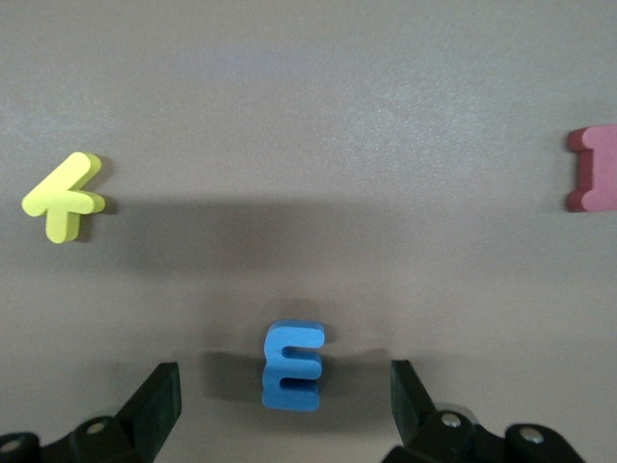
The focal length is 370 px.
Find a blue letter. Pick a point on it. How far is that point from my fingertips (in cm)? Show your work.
Where the fingertips would meet: pixel (286, 368), depth ~ 16.4 cm
Blue letter: pixel (292, 367), depth ~ 14.9 cm
Ahead = object depth - fingertip depth = 14.9 - 16.4 = -1.5 cm
Right of the fingertips ~ 0.4 cm
Down from the fingertips ~ -0.6 cm
Straight-line distance = sqrt(ahead**2 + right**2 + down**2) = sqrt((-1.5)**2 + 0.4**2 + (-0.6)**2) = 1.7 cm
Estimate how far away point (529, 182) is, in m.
0.14
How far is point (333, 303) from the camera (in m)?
0.15
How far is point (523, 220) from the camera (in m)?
0.15
